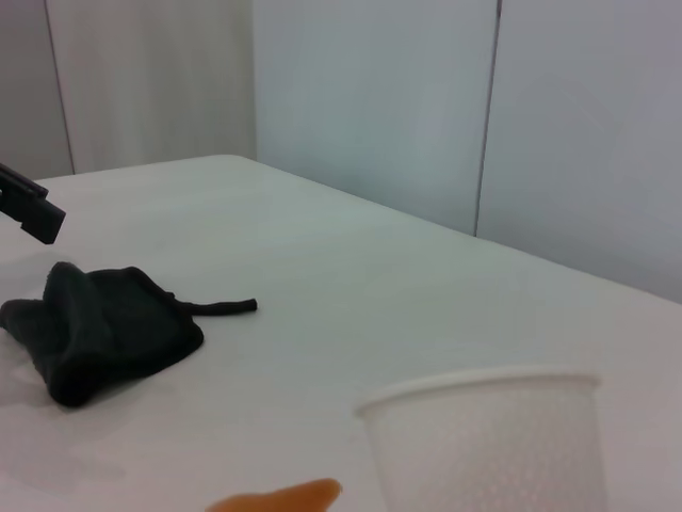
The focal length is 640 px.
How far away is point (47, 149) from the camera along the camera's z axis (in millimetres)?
1734

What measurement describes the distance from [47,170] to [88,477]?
5.397ft

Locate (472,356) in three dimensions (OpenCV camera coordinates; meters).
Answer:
(0.071, 0.056, 0.369)

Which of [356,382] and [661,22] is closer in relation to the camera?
[356,382]

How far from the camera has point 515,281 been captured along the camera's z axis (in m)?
0.474

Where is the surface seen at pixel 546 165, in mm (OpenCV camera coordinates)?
(160, -74, 524)

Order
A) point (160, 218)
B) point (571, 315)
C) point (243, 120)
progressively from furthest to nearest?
point (243, 120) > point (160, 218) > point (571, 315)

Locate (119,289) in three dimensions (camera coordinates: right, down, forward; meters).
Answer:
(-0.143, 0.020, 0.406)

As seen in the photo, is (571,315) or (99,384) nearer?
(99,384)

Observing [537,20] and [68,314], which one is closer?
[68,314]

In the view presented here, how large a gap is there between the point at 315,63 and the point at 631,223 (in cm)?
39.6

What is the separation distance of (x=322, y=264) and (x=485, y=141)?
19.0cm

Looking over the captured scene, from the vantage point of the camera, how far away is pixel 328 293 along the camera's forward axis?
44.2 centimetres

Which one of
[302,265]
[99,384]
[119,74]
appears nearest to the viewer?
[99,384]

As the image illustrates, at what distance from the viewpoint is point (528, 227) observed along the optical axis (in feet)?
1.802

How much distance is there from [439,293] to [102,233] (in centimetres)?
28.9

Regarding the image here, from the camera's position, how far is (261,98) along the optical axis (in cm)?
82.3

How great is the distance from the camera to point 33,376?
0.339 meters

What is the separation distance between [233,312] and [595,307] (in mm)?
239

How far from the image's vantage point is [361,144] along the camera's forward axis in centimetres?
69.3

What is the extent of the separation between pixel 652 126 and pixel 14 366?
0.429m

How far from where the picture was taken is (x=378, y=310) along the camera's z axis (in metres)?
0.420

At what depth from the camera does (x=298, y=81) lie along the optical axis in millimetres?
756
